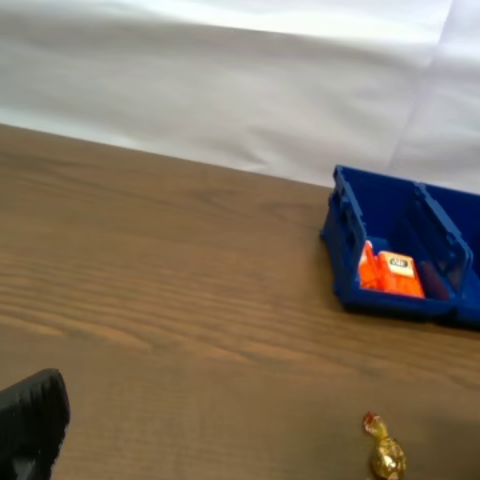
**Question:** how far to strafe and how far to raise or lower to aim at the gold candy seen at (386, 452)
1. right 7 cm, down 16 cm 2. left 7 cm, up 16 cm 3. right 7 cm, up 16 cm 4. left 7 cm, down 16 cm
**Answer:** 1

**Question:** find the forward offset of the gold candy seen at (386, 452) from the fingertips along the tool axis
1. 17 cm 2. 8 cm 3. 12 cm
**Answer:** 3

